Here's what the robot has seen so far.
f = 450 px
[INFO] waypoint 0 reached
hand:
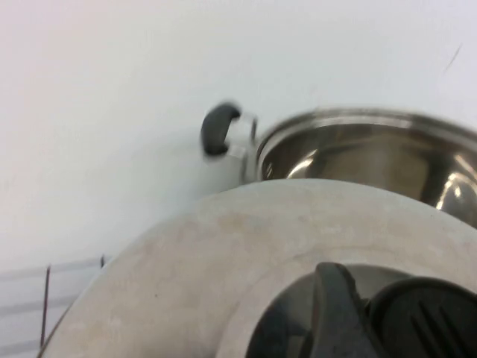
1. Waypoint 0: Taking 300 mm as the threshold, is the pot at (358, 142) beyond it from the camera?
Yes.
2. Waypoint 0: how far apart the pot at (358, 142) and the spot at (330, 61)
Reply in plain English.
Roughly 84 mm in a straight line.
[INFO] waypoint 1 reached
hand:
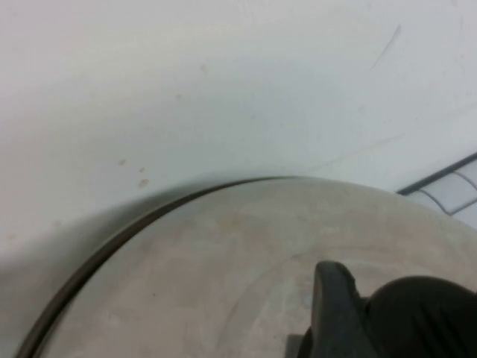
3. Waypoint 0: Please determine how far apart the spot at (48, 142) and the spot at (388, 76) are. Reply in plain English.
Estimated: 335 mm.
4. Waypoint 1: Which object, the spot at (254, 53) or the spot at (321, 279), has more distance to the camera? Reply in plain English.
The spot at (254, 53) is the more distant one.
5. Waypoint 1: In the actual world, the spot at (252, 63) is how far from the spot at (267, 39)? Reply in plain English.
Roughly 12 mm in a straight line.
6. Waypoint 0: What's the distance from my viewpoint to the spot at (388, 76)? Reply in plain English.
The spot at (388, 76) sits about 462 mm away.
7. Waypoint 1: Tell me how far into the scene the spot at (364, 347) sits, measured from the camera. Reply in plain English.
The depth is 75 mm.
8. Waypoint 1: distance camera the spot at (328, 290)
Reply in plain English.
The camera is 95 mm from the spot at (328, 290).
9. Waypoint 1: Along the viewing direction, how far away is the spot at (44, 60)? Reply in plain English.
154 mm.
